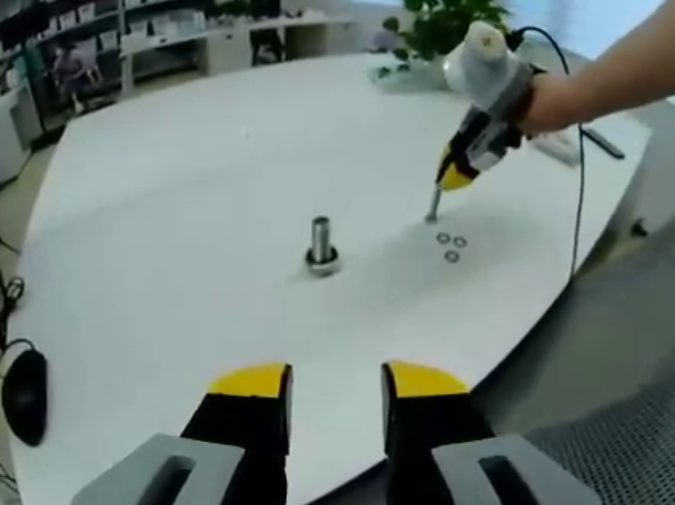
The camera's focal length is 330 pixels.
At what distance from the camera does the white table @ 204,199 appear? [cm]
~46.1 cm.
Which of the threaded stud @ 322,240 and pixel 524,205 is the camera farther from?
Pixel 524,205.
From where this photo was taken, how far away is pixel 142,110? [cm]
~77.8 cm.
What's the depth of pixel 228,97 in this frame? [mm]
~801 mm.
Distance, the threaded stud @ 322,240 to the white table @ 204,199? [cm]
~23.3 cm.
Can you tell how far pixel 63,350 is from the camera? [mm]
~262 mm.
